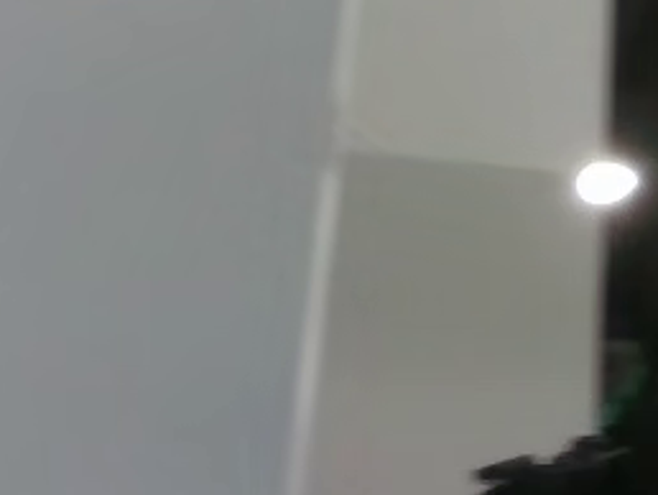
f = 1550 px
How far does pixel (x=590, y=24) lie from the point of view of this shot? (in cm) 217.9 cm.
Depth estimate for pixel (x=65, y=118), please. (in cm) 95.7 cm.
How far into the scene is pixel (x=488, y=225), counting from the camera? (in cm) 206.0 cm.
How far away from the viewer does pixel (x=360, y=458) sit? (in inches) 76.3 in.
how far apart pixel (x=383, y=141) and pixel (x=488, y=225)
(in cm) 18.9 cm.
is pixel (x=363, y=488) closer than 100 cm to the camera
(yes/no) No.
